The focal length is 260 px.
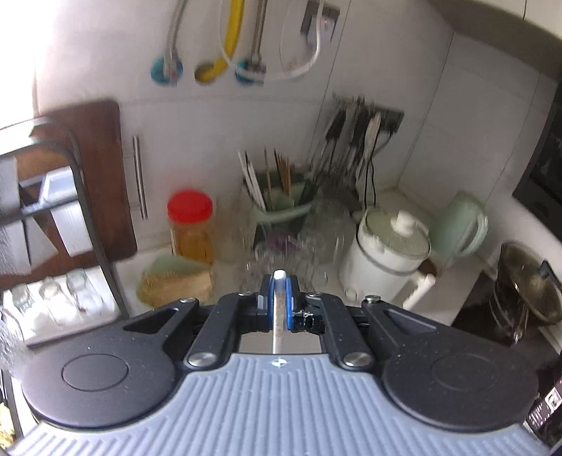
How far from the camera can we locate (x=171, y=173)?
0.490 metres

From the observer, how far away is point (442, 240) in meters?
0.736

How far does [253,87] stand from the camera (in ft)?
1.564

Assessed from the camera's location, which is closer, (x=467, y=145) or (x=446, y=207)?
(x=446, y=207)

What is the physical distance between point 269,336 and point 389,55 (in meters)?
0.800

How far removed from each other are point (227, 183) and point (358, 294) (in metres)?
0.393

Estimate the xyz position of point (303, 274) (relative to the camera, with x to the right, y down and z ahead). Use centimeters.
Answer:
(4.9, 11.3, 55.8)

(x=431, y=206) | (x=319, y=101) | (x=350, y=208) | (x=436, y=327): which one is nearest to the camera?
(x=436, y=327)

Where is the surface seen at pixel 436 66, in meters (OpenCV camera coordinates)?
(0.608, -0.604, 0.761)

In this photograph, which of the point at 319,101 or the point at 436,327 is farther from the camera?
the point at 319,101

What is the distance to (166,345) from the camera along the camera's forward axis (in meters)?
0.064

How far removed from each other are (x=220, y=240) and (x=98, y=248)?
317mm

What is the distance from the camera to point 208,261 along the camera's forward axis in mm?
567

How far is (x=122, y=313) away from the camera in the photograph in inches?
15.86

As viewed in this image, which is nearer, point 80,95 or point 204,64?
point 80,95

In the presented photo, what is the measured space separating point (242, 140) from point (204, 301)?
1.100 feet

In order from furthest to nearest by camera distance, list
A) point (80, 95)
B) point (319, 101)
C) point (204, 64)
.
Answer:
point (319, 101), point (204, 64), point (80, 95)

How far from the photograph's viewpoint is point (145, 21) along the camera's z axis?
0.279m

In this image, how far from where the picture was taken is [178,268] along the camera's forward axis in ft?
1.650

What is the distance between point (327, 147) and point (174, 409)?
0.648m

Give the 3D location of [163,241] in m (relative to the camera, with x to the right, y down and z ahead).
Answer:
(-0.281, 0.048, 0.587)

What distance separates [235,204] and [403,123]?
713mm

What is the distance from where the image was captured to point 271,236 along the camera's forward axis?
1.669 feet
